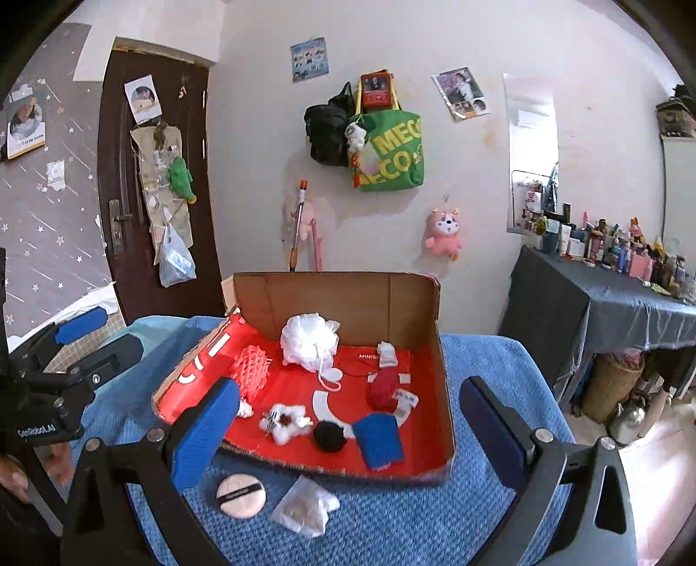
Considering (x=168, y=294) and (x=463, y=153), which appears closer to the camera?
(x=463, y=153)

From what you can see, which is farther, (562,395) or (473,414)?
(562,395)

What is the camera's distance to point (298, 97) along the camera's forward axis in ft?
3.581

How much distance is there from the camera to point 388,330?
43.7 cm

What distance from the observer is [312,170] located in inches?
49.26

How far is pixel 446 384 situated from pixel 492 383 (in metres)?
0.148

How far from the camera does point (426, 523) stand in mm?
181

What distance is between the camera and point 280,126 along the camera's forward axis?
46.48 inches

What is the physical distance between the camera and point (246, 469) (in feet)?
0.802

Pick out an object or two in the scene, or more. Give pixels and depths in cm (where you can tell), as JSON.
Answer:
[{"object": "blue towel", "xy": [391, 531]}, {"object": "cardboard box", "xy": [339, 300], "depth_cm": 43.1}, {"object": "round puff", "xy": [240, 496], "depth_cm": 20.3}]

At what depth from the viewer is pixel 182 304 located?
4.412ft

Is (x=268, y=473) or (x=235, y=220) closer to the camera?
(x=268, y=473)

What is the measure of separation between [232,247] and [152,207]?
2.059 feet

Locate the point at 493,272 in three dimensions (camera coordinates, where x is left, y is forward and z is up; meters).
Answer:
(-0.756, 1.238, 0.155)

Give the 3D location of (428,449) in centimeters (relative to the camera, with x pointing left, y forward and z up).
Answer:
(-8.9, 25.6, -16.4)

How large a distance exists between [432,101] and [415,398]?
1303mm

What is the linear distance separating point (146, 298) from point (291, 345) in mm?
1181

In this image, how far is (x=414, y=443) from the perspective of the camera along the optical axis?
0.273 meters
